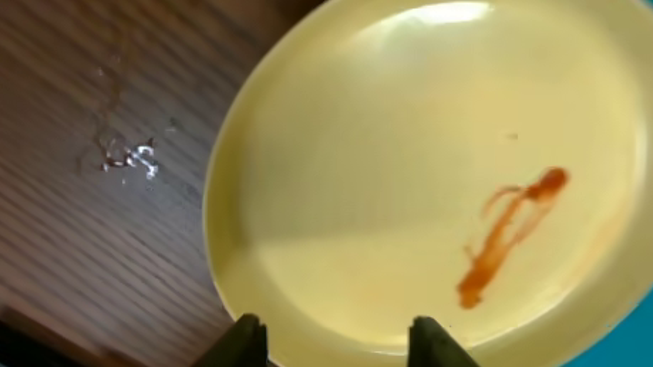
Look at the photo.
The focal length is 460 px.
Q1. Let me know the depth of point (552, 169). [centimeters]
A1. 18.4

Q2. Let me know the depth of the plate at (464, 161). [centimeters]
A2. 18.4

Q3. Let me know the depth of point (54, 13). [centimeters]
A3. 17.3

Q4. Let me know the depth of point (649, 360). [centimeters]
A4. 23.4

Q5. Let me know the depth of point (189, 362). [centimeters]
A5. 23.6

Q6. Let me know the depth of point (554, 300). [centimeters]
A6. 20.6

